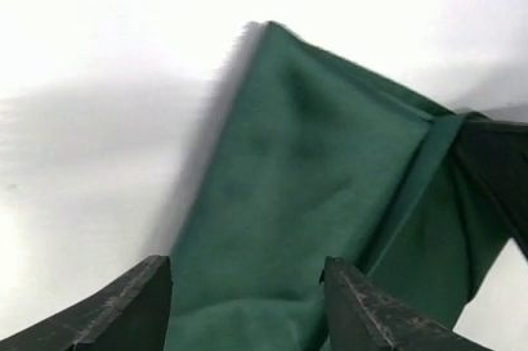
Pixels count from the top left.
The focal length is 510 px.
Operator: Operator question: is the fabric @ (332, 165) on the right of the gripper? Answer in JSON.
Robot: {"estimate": true}
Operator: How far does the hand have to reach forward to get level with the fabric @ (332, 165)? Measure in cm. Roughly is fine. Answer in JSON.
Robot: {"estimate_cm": 7}
